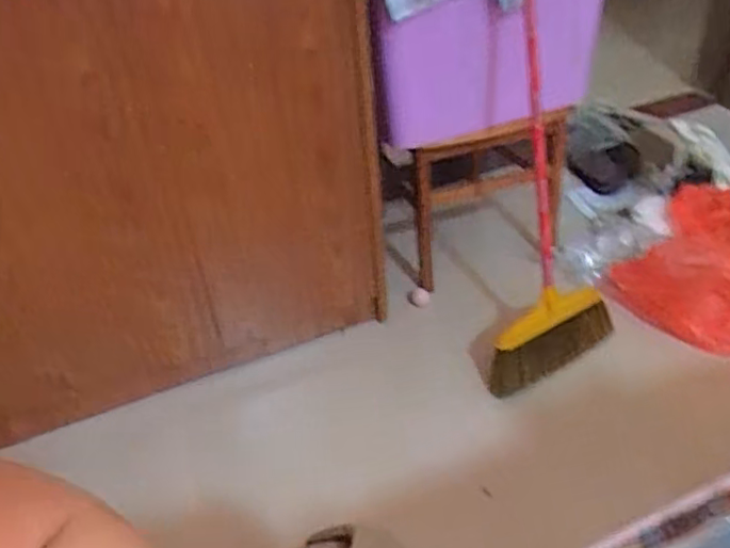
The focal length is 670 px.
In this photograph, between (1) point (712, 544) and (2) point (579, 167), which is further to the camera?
(2) point (579, 167)

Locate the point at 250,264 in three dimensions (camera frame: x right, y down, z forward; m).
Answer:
(-0.237, -0.019, 1.399)

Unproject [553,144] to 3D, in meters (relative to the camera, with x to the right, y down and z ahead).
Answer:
(0.420, -0.289, 1.489)

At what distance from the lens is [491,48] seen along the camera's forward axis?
4.829 ft

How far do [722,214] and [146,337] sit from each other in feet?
4.47

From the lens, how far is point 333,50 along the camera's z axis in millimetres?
1150

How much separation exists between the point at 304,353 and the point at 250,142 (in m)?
0.51

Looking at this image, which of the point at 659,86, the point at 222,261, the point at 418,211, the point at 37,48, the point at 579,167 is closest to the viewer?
the point at 37,48

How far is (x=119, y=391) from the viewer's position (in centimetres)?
142.4

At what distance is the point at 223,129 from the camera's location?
118.1 cm

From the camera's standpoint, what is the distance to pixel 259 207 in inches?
52.90

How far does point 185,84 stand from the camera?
1.08 m

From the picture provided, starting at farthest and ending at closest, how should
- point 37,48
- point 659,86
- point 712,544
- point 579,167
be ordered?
1. point 659,86
2. point 579,167
3. point 37,48
4. point 712,544

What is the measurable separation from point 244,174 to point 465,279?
24.12 inches

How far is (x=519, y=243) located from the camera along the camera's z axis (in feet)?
5.39

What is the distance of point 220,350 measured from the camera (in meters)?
1.46

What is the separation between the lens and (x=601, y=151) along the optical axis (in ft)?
6.42

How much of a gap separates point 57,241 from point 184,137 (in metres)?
0.32

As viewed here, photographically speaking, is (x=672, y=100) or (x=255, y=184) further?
(x=672, y=100)

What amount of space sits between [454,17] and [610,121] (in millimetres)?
950

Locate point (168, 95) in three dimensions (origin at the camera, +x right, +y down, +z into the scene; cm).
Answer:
(-32.1, -29.2, 110.2)

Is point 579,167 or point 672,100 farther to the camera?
point 672,100

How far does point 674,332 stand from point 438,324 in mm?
500
